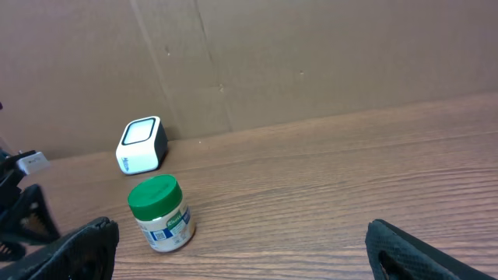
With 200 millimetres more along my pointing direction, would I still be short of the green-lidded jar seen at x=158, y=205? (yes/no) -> no
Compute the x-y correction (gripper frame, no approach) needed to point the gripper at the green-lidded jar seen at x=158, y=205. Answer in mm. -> Shift 108 millimetres left and 128 millimetres down.
